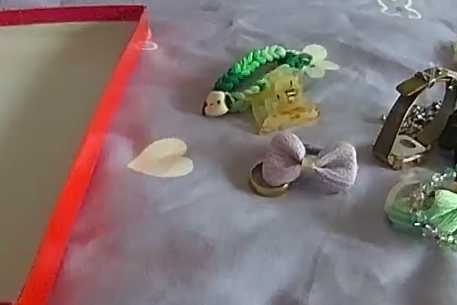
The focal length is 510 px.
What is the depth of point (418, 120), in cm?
30.4
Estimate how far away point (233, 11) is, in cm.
40.7
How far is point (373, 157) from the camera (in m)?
0.281
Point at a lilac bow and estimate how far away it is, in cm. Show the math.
Location: (334, 167)
Opposite edges: (264, 157), (357, 167)
Size in pixels = sqrt((357 - 264)**2 + (167 - 157)**2) = 94 px
Physical size ~ 4.9 cm
Distance = focal length * physical size / size in pixels = 510 * 4.9 / 94 = 26.6 cm
